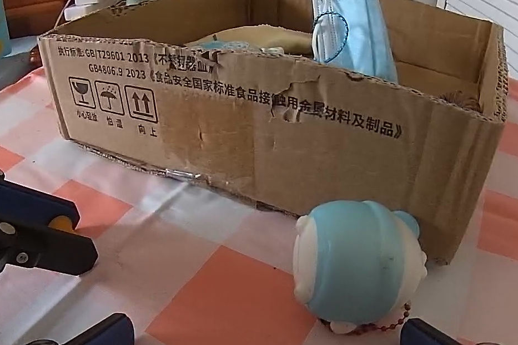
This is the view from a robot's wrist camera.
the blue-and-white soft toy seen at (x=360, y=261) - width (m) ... 0.048
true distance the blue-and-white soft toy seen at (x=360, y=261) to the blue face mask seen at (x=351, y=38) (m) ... 0.199
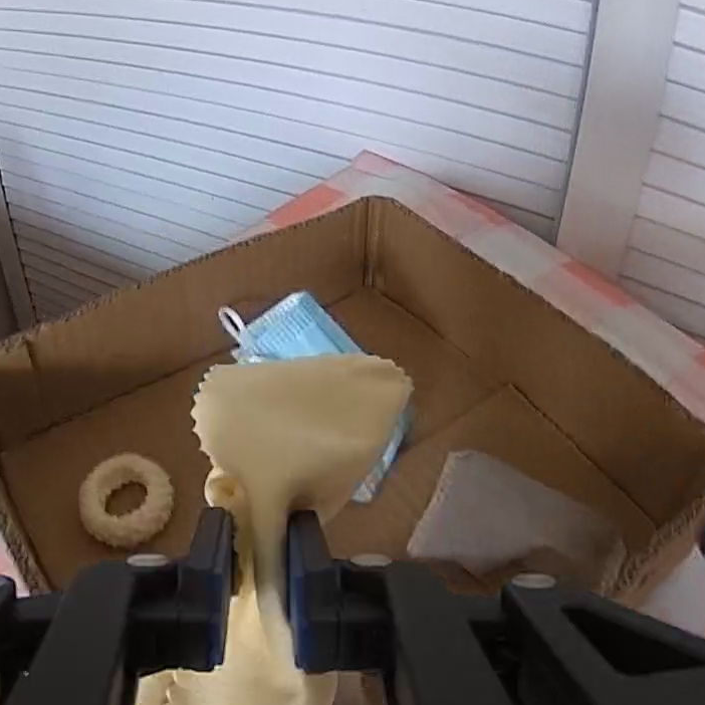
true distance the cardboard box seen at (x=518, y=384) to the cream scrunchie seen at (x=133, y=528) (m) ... 0.205
